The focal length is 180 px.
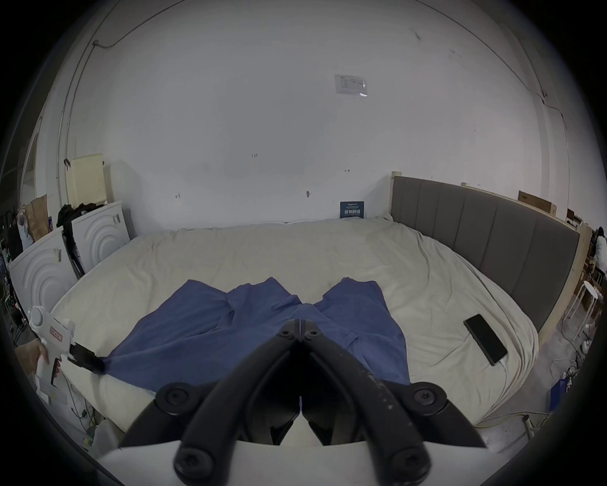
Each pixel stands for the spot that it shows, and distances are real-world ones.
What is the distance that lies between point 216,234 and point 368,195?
104.3 cm

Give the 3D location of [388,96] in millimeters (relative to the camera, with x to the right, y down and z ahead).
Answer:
(603, -1047, 905)

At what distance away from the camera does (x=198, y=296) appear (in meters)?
0.471

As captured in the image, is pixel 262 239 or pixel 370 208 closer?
pixel 262 239

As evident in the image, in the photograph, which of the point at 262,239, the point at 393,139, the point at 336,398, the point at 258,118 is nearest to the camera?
the point at 336,398

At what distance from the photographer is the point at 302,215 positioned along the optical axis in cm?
122.1

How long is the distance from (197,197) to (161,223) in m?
0.445

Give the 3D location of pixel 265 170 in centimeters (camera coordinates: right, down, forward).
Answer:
(-24.8, -48.0, 109.4)

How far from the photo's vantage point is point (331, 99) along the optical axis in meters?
0.926

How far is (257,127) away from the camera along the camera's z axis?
3.228 ft

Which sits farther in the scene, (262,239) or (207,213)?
(207,213)

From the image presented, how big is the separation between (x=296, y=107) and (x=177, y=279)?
1163 mm

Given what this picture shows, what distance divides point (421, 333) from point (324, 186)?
1.027 m

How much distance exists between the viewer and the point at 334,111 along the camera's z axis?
96.0 cm

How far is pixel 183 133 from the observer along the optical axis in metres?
0.938

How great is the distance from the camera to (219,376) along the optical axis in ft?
0.839

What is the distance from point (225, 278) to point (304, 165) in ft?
2.829

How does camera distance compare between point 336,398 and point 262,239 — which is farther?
point 262,239

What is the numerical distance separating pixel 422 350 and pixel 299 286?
0.371m

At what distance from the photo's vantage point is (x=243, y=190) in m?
1.135

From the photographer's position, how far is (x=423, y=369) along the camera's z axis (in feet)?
0.801

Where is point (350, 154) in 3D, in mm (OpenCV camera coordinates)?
(310, -591, 1080)

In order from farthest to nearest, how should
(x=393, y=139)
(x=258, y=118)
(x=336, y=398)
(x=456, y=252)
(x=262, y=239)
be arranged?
1. (x=393, y=139)
2. (x=258, y=118)
3. (x=262, y=239)
4. (x=456, y=252)
5. (x=336, y=398)
